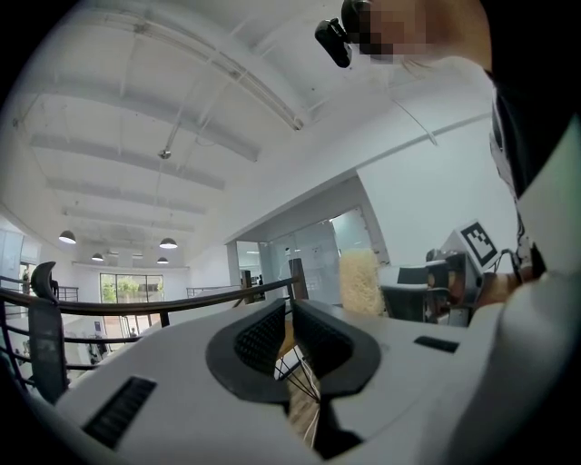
Prompt: Depth check: is the spot at x=266, y=209 in front of the sponge located at x=359, y=282 from the camera's point of view? Answer in JSON.
Response: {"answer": false}

Prompt: Depth check: is the spot at x=277, y=169 in front of the spot at x=339, y=202 from the camera's point of view? Answer in JSON.
Response: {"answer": true}

Prompt: Depth check: is the spot at x=192, y=237 in front of the spot at x=351, y=203 from the camera's point of view? Answer in JSON.
Response: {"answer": false}

Prompt: Depth check: is the spot at x=345, y=196 in front of the spot at x=220, y=297 from the camera's point of view? Answer in JSON.
Response: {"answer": false}

Prompt: How much distance lies between the sponge located at x=359, y=282 and the spot at x=339, y=202, point to point, in m? Answer in JSON.
Response: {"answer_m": 4.13}

